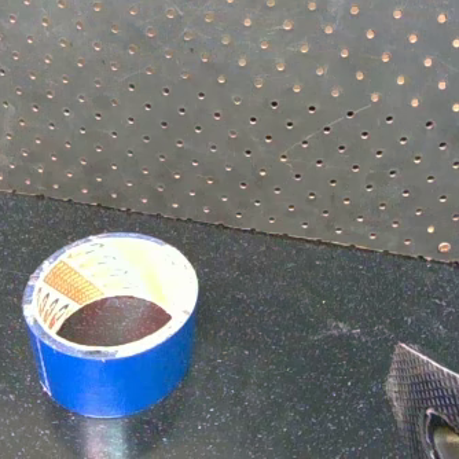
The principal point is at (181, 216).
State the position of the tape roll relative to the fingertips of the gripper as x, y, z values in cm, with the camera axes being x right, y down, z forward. (-4.7, 2.3, 18.9)
